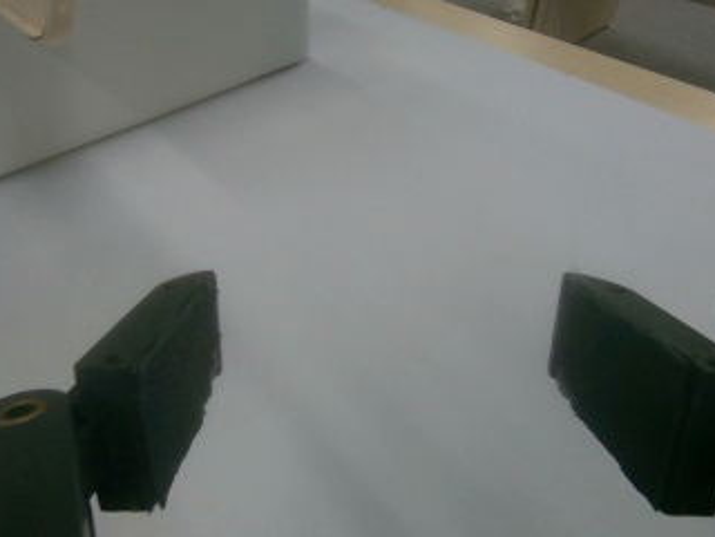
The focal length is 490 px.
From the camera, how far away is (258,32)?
0.348m

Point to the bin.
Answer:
[94, 68]

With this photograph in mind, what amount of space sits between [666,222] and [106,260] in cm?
29.8

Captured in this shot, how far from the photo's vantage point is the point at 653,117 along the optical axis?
1.093 feet

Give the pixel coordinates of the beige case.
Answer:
(36, 16)

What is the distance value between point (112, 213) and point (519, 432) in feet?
0.790

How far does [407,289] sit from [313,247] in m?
0.055

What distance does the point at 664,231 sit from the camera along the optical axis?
25.8cm

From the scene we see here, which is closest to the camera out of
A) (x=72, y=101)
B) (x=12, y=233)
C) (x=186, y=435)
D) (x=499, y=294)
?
(x=186, y=435)

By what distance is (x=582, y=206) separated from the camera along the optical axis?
0.273m

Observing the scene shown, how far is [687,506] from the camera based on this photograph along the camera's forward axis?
7.2cm

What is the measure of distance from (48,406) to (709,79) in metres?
2.155

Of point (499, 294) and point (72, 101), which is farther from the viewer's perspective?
point (72, 101)

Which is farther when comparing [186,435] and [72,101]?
[72,101]

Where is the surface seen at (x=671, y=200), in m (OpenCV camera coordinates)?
(0.175, -0.038, 0.275)

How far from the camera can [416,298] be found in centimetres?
23.2

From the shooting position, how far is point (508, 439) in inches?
7.30

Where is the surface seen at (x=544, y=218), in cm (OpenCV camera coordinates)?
(10.1, -2.7, 26.7)

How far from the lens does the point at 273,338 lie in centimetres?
21.7
